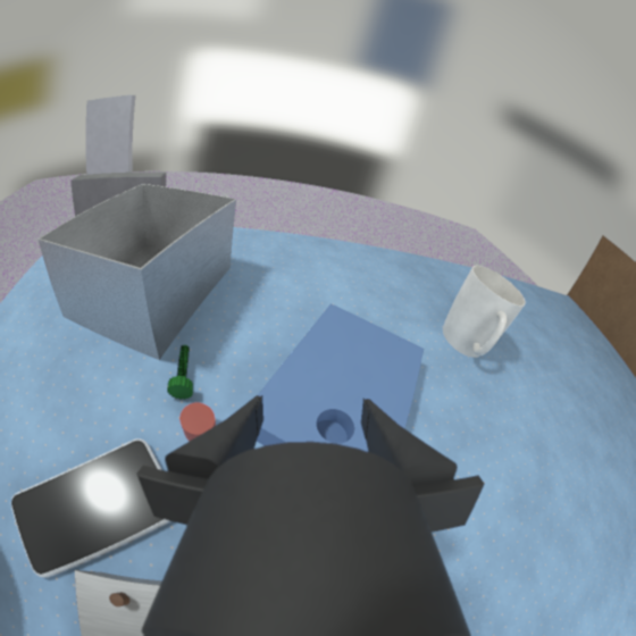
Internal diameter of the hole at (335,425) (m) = 0.032 m
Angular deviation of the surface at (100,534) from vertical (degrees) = 90 degrees
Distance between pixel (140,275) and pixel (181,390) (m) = 0.101 m
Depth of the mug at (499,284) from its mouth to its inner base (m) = 0.104 m
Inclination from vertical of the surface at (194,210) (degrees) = 0 degrees
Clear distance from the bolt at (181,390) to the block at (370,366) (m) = 0.052 m
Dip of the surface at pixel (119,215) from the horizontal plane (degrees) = 90 degrees
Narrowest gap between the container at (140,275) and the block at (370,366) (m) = 0.111 m
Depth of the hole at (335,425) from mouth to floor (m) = 0.020 m
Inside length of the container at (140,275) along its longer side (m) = 0.186 m
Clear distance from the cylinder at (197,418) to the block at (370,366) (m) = 0.021 m
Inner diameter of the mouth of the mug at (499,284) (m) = 0.089 m
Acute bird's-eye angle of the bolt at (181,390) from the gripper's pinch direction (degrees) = 76 degrees
